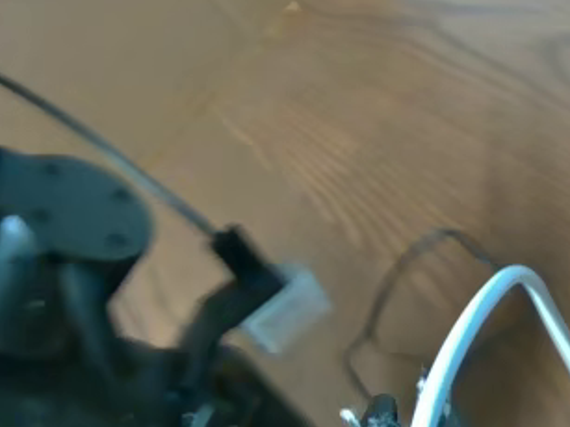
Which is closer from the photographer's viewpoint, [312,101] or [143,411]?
[143,411]

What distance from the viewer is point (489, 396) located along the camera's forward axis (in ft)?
1.211

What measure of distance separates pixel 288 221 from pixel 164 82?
402mm

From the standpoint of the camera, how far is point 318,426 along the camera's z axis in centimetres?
45.6

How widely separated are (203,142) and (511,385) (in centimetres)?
62.4

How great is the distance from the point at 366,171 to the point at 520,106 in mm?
164

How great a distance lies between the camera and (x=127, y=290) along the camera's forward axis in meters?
0.789

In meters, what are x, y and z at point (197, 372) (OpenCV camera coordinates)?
(-0.041, 0.077, 0.300)

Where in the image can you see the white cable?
[468,322]

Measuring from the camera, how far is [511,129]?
0.491 metres

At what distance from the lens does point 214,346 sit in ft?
1.002

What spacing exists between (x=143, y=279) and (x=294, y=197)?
0.238 metres

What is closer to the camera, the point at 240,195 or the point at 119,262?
the point at 119,262

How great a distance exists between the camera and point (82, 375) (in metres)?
0.273

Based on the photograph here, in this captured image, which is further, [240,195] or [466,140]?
[240,195]

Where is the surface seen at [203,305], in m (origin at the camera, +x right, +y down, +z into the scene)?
(-0.041, 0.049, 0.329)

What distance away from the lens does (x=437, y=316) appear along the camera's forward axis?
1.428 ft

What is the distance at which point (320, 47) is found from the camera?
0.817 metres
